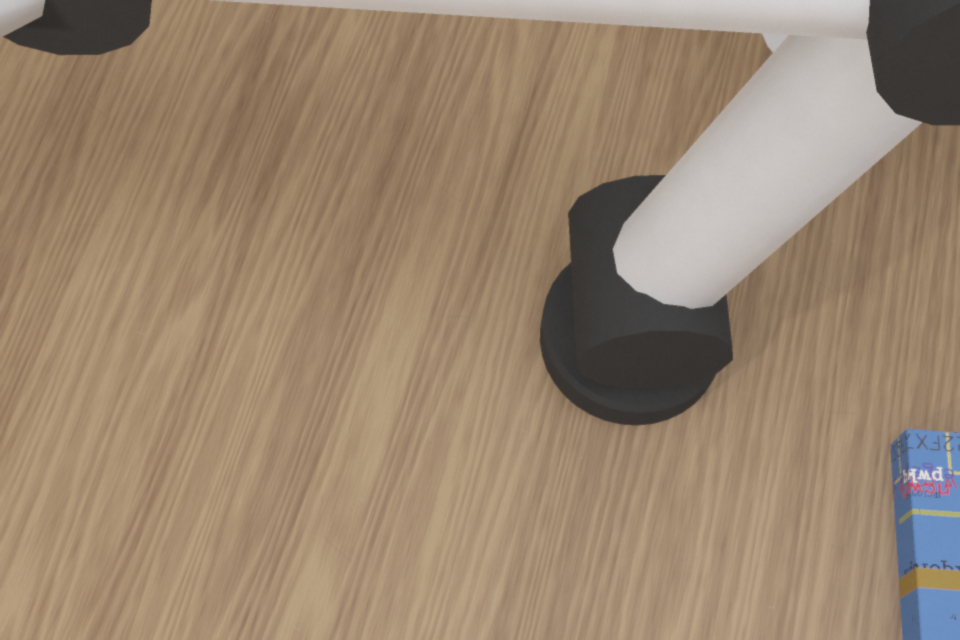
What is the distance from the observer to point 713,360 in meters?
0.823

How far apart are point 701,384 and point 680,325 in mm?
117

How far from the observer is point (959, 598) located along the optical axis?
82.5 centimetres

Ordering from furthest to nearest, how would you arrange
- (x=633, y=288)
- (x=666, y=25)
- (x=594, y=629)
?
1. (x=594, y=629)
2. (x=633, y=288)
3. (x=666, y=25)

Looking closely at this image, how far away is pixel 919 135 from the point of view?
100.7 cm

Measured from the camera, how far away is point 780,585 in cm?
86.2

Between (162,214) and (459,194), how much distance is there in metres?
0.223

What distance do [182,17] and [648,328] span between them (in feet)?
1.628

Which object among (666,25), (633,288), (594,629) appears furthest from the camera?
(594,629)

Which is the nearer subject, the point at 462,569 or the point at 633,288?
the point at 633,288

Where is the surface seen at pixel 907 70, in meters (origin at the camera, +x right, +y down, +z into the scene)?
(0.176, -0.103, 0.531)

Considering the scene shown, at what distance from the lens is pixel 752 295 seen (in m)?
0.948

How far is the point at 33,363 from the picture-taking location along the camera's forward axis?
91.5cm

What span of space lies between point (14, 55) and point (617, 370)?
0.550 m

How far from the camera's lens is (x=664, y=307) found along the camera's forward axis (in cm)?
78.3

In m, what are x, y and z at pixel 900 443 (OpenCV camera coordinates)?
(0.288, 0.085, 0.881)

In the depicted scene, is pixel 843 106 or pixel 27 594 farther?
pixel 27 594

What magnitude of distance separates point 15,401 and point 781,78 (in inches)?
22.66

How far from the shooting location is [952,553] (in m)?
0.837

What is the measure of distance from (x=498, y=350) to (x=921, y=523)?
0.309 m

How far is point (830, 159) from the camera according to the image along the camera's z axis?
62.9cm

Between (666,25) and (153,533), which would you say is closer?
(666,25)

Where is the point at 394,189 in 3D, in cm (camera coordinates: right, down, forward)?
(-6.5, -9.9, 97.8)
